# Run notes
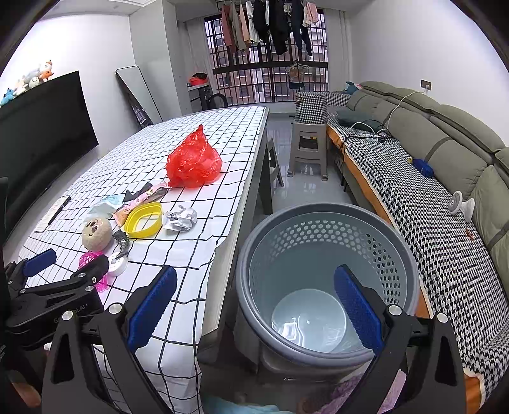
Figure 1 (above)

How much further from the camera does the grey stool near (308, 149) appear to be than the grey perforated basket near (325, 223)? ~124.6 cm
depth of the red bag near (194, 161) ~34.0 cm
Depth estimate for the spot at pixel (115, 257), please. ~23.6 cm
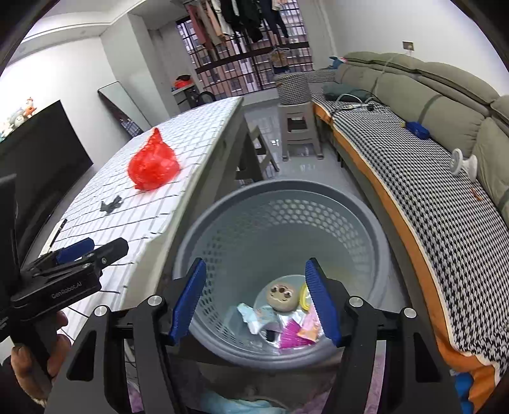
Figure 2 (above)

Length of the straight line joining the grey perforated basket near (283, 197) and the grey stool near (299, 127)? ~147.3 cm
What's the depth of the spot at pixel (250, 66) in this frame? ~295.6 cm
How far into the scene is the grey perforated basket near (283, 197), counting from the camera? ~31.9 cm
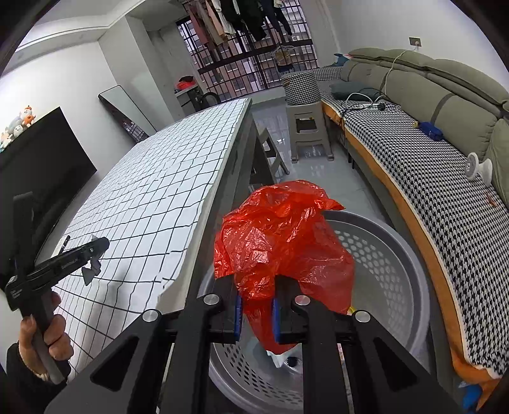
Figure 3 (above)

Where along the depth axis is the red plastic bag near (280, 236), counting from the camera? ~11.1 cm
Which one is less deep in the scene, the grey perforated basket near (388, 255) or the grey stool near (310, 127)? the grey perforated basket
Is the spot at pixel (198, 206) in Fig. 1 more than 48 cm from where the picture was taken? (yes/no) no
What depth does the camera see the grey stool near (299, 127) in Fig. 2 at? ~154.5 cm
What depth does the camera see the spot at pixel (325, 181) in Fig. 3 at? ~136.9 cm
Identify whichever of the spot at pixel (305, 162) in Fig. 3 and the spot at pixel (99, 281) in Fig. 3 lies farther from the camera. the spot at pixel (305, 162) in Fig. 3
